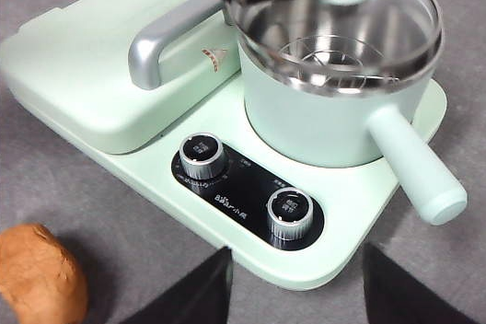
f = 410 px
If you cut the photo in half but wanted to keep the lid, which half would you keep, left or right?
right
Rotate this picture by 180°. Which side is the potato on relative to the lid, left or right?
right
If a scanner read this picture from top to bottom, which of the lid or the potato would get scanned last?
the potato
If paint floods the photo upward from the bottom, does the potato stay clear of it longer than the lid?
no
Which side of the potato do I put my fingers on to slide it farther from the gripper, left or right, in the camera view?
right
